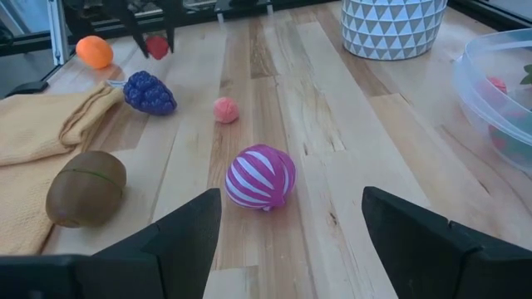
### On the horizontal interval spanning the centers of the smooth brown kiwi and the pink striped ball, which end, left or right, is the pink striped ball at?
Right

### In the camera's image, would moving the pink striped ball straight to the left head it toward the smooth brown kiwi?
Yes

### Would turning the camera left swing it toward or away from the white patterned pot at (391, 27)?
Away from

